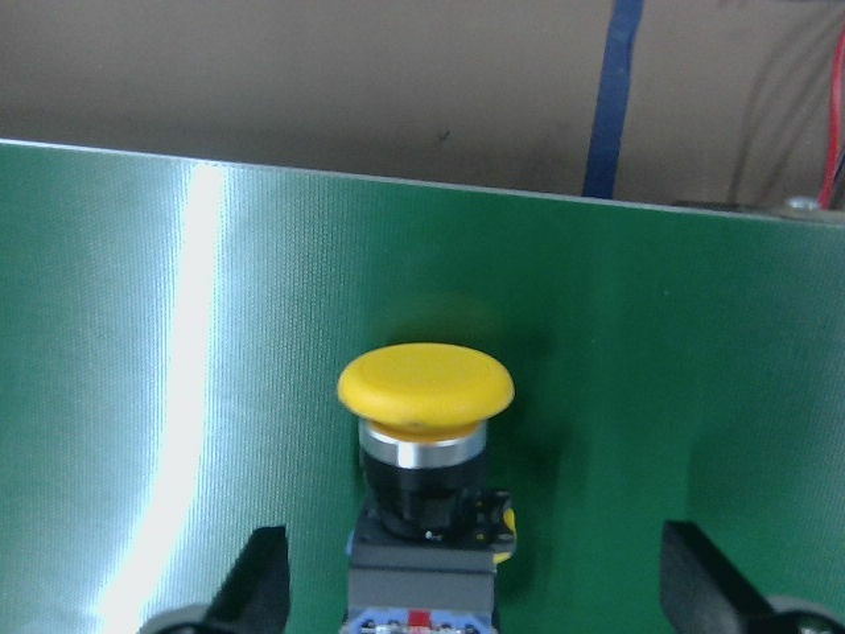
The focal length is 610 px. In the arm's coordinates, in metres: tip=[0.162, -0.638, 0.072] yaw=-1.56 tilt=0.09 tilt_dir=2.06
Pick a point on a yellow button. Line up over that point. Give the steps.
Yellow button: at (415, 388)
Spot straight below the gripper: (471, 542)
Error right in the picture ~ -0.012 m
Error up in the picture ~ 0.046 m
Picture right, in the arm's axes = (cos(yaw), sin(yaw)) = (cos(-1.56), sin(-1.56)) = (0.011, -1.000)
Picture up, in the arm's axes = (-sin(yaw), cos(yaw)) = (1.000, 0.011)
Move = error right * picture right + error up * picture up = -0.012 * (0.011, -1.000) + 0.046 * (1.000, 0.011) = (0.046, 0.013) m
Target = tip + move = (0.162, -0.638) + (0.046, 0.013) = (0.208, -0.625) m
Length of the move = sqrt(0.046**2 + 0.013**2) = 0.048 m
Already lined up (within 0.02 m)? 0.048 >= 0.02, so no
